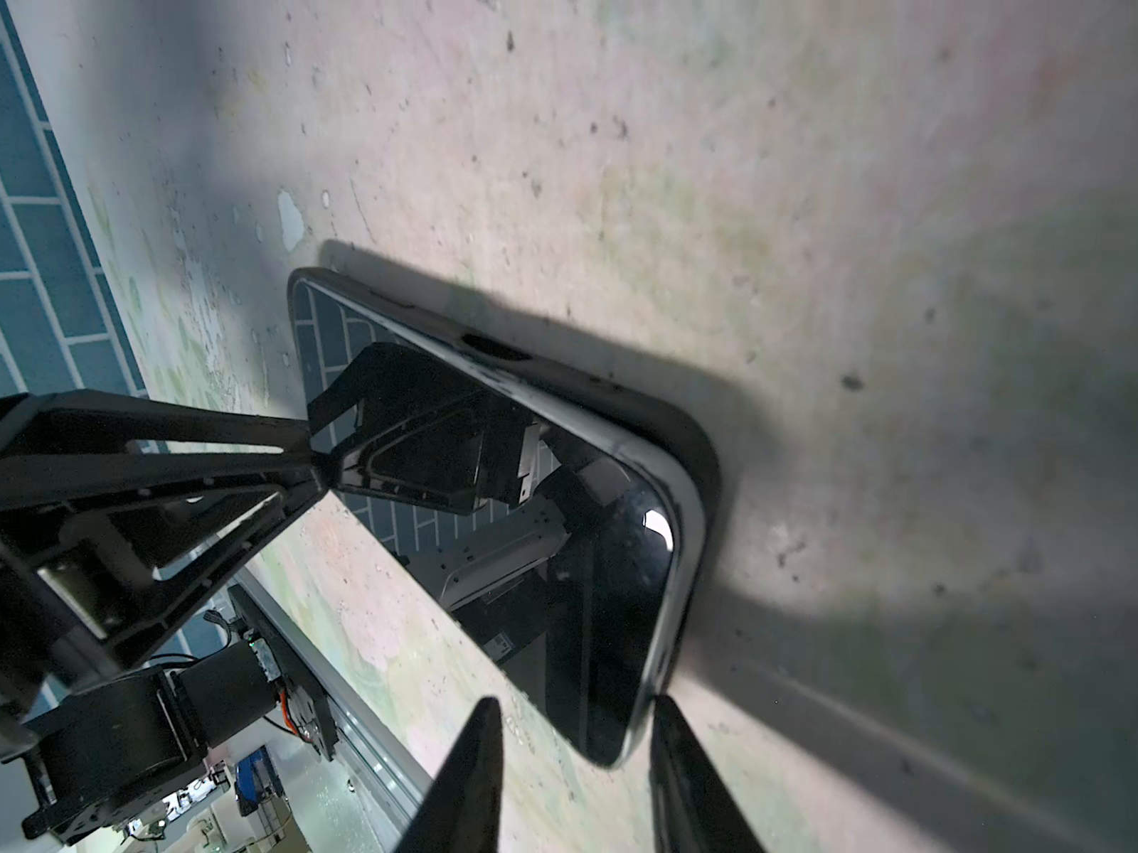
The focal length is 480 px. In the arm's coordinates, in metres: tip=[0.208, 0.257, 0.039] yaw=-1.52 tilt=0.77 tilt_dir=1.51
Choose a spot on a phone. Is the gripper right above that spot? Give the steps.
Phone: at (534, 484)
Going straight down, the gripper lands at: (592, 692)
Gap right in the image ≈ -0.017 m
Gap up in the image ≈ 0.039 m
Image right, in the arm's axes = (cos(yaw), sin(yaw)) = (cos(-1.52), sin(-1.52)) = (0.051, -0.999)
Image up, in the arm's axes = (-sin(yaw), cos(yaw)) = (0.999, 0.051)
Move = gap right × image right + gap up × image up = -0.017 × (0.051, -0.999) + 0.039 × (0.999, 0.051) = (0.038, 0.019) m
Goal = tip + move = (0.208, 0.257) + (0.038, 0.019) = (0.246, 0.276) m
Length of the move = √(0.038² + 0.019²) = 0.042 m
Lined up (within 0.02 m)? 0.042 ≥ 0.02, so no
